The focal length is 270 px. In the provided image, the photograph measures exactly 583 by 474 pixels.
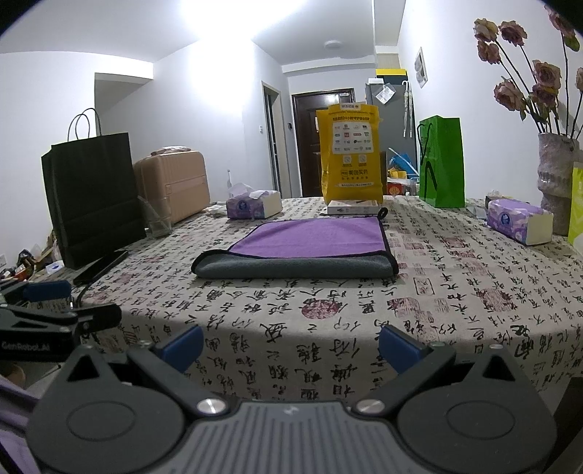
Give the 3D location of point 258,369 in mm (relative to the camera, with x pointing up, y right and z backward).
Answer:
(-116, -38, -276)

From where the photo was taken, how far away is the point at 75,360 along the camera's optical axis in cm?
6.1

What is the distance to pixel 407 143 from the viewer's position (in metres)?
2.873

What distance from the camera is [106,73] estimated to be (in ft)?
6.812

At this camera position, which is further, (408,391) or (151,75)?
(151,75)

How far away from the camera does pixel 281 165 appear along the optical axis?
434.3 cm

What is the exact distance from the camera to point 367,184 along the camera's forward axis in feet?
2.523

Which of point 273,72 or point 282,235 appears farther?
point 273,72

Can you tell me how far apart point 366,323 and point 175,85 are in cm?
388.8

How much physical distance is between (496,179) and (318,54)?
410.6 cm

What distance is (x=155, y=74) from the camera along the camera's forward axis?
2.779 metres

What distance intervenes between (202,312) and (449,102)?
197.0cm

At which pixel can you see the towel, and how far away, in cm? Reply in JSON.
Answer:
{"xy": [306, 245], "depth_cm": 48.1}

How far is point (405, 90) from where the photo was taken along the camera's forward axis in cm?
260.2

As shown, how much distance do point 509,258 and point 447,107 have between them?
1.704 metres

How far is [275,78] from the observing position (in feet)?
12.435

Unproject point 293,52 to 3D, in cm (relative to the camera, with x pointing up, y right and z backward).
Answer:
(343.2, 0.6, -344.2)

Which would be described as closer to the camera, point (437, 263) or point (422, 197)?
point (437, 263)
